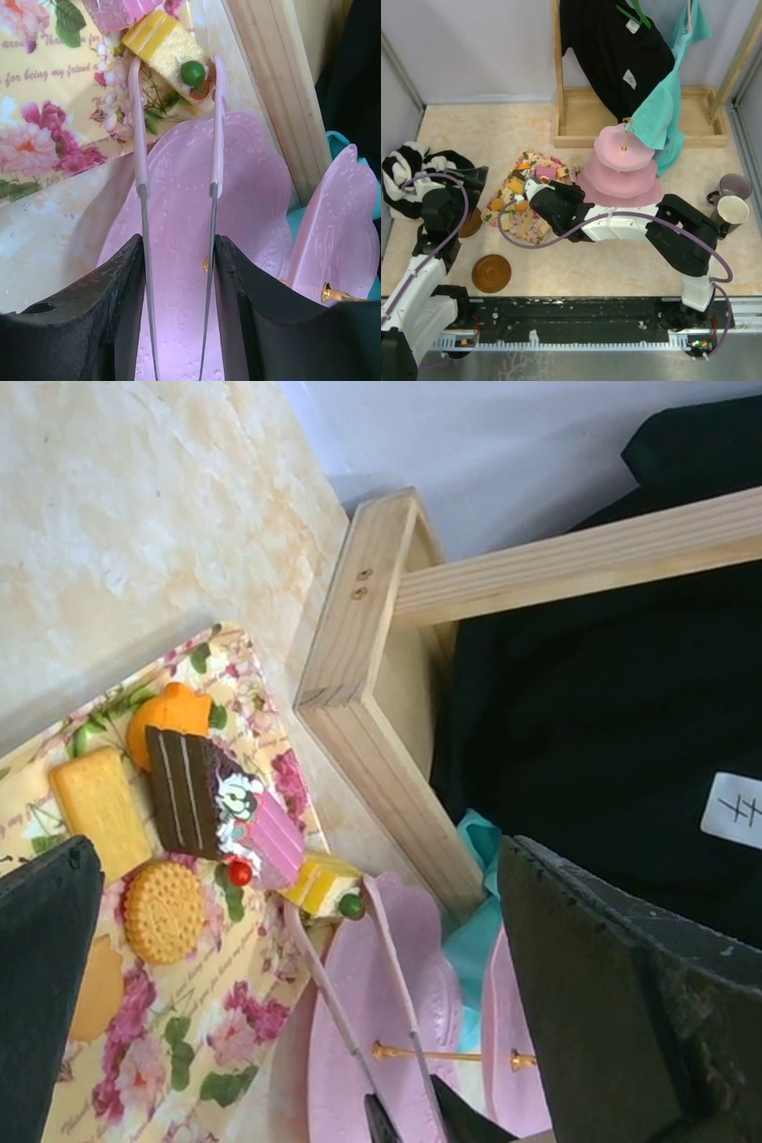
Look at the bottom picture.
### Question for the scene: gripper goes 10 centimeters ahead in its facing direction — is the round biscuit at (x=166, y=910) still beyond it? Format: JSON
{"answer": false}

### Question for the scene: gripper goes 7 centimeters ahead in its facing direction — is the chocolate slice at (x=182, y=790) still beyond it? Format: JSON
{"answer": true}

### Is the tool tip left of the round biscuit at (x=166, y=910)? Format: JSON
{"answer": false}

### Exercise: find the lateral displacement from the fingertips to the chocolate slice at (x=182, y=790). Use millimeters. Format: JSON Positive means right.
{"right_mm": -52}

